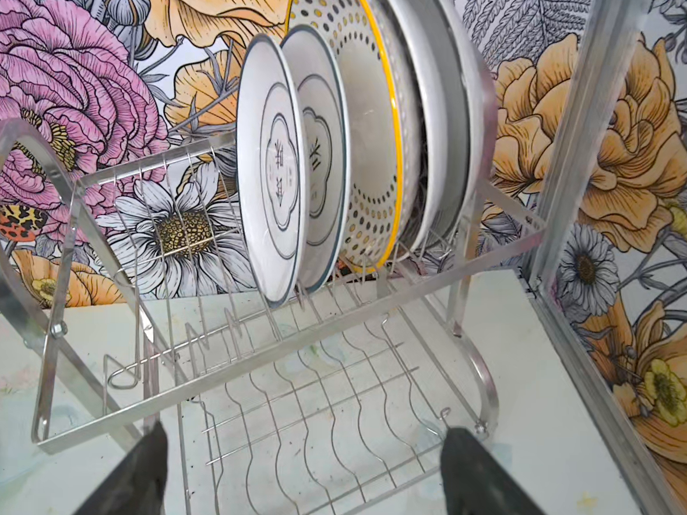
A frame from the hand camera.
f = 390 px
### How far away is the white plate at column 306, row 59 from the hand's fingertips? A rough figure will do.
25 centimeters

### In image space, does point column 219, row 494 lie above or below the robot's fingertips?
below

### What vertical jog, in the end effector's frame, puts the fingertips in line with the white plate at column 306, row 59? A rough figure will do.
up: 6 centimeters

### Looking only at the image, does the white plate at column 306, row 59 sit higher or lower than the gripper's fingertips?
higher

